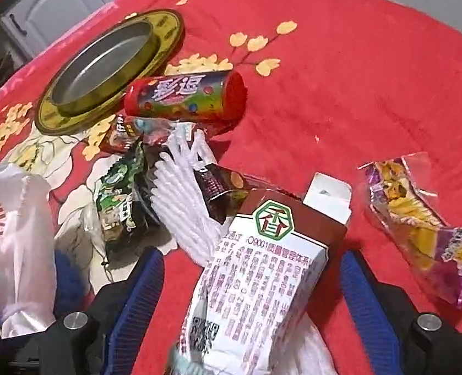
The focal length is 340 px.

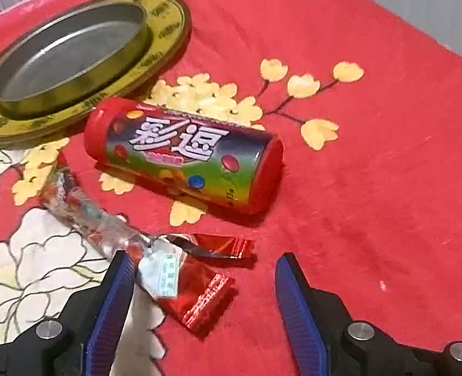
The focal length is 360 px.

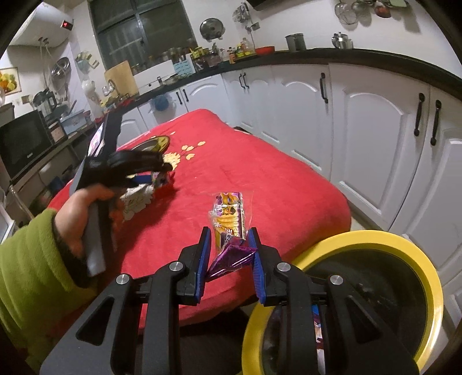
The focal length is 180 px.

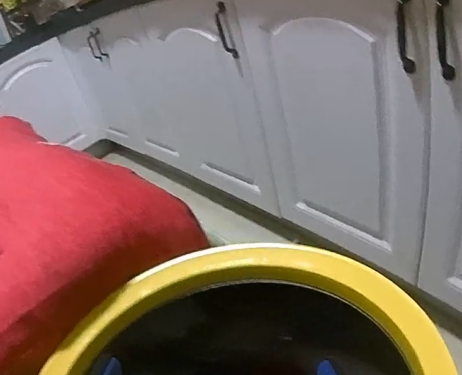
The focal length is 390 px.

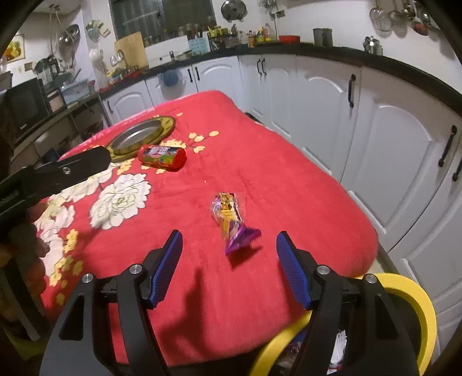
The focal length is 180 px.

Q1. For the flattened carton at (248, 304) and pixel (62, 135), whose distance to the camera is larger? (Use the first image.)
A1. pixel (62, 135)

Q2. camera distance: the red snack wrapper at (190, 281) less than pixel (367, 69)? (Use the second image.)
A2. Yes.

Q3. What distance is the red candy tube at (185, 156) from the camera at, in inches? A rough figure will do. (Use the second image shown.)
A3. 5

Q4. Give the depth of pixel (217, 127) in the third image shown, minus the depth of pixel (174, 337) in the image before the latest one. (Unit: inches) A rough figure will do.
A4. 5

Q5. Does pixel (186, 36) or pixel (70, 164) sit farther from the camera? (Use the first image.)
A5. pixel (186, 36)

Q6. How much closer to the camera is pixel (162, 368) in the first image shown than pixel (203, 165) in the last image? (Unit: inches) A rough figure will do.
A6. 4

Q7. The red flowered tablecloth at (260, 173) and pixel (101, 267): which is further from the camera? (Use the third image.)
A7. red flowered tablecloth at (260, 173)

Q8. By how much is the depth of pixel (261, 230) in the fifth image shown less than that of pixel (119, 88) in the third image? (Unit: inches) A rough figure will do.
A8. 52

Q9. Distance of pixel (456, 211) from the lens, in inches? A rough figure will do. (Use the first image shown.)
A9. 5

